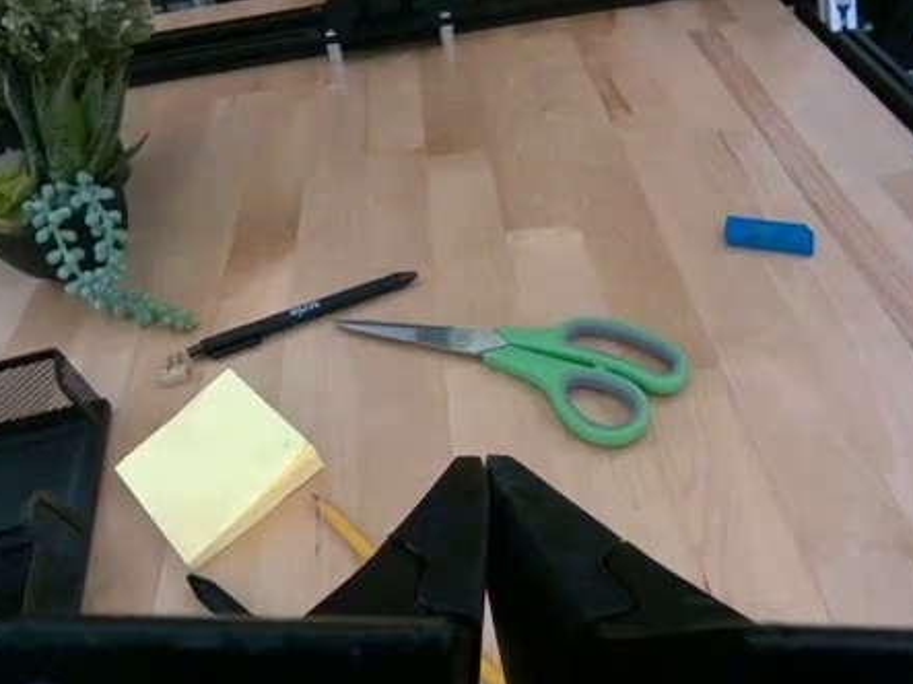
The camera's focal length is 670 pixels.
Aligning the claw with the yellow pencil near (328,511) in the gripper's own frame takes 2 in to the left and 4 in down.
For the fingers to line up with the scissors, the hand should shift 2 in to the right.
